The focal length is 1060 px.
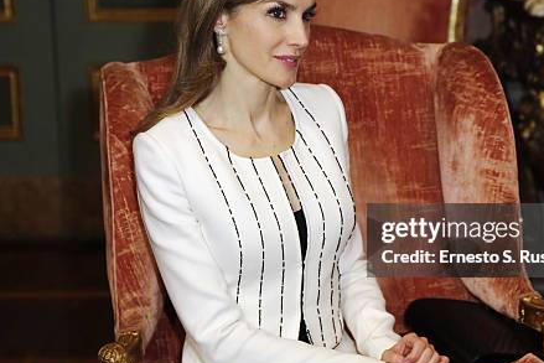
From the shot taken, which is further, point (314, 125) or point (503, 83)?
point (503, 83)

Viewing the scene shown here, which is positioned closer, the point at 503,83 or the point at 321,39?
the point at 321,39

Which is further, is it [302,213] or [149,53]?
[149,53]

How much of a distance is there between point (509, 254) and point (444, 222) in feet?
0.72

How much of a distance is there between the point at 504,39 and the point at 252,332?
5.82 ft

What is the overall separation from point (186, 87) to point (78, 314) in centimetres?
205

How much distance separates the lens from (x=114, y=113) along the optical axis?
2.06m

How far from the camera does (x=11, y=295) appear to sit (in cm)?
405

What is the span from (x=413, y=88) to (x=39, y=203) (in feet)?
8.96

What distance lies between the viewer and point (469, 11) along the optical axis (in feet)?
11.6

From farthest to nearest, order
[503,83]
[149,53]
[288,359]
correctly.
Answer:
[149,53]
[503,83]
[288,359]

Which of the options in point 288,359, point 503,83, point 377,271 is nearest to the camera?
point 288,359

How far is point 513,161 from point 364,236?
0.37m

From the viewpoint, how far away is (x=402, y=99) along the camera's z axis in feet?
7.58

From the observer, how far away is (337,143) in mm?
2055

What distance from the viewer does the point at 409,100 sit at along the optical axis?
2.31 metres

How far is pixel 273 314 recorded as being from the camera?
1.88 meters

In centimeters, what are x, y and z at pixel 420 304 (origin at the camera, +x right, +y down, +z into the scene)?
(30, 24, 211)

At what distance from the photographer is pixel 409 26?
3.07 meters

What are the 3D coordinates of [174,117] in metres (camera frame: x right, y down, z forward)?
(-0.18, -0.12, 1.91)

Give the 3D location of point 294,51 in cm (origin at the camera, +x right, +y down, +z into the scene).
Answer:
(4, -23, 186)

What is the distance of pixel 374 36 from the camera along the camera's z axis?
2363 mm

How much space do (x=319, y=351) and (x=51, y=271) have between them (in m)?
2.70
